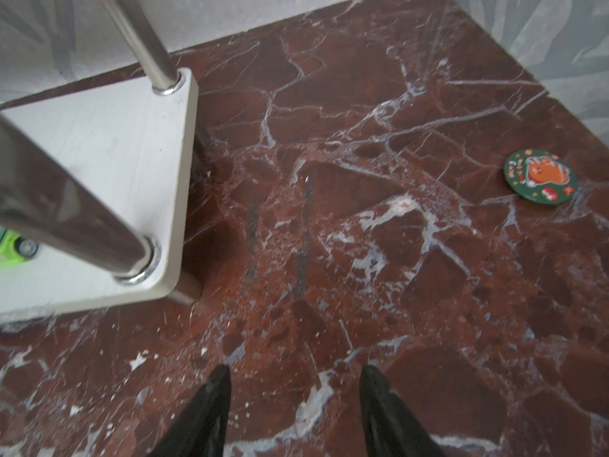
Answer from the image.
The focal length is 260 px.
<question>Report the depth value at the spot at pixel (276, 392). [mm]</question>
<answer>About 169 mm.</answer>
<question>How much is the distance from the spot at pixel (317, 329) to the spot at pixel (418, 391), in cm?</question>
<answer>It comes to 7.0 cm.</answer>
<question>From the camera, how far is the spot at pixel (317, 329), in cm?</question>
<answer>Close to 18.4 cm.</answer>
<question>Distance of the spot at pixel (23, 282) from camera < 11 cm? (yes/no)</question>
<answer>No</answer>
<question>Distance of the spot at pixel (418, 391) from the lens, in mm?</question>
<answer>Roughly 163 mm from the viewpoint.</answer>
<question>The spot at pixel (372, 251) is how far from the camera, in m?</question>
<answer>About 0.206 m.</answer>
